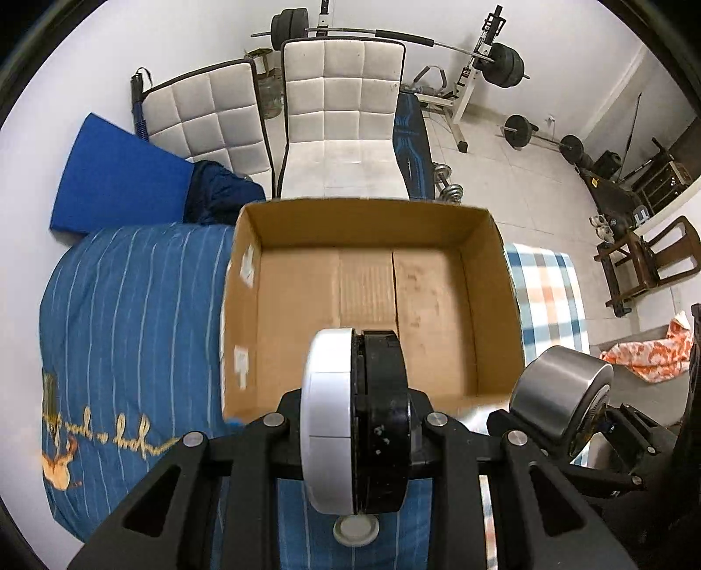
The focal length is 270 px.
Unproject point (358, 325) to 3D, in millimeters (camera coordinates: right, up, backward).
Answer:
(9, -40, -367)

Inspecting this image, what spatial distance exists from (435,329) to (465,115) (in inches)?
83.65

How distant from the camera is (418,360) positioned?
35.8cm

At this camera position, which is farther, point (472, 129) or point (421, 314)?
point (472, 129)

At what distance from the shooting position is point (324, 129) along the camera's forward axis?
2.708 feet

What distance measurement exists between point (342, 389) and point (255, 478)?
0.03 metres

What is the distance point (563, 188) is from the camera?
5.100 feet

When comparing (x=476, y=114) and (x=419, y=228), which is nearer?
(x=419, y=228)

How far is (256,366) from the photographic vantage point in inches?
13.26

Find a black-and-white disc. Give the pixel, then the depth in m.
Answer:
(356, 421), 0.064 m

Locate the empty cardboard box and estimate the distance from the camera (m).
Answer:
[373,219], 0.343 m

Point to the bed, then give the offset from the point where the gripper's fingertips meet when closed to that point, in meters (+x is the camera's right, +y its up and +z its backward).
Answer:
(132, 307), offset (-0.357, 0.017, -0.200)

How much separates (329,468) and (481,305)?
35.4cm

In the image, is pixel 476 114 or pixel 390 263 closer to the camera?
pixel 390 263

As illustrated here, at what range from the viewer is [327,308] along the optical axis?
370 mm

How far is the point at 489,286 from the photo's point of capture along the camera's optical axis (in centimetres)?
33.6

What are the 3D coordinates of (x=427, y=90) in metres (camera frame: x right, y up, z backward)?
(0.550, 1.498, -1.473)

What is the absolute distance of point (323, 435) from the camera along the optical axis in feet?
0.21

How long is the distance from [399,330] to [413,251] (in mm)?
127

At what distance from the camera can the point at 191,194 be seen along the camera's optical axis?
0.66m
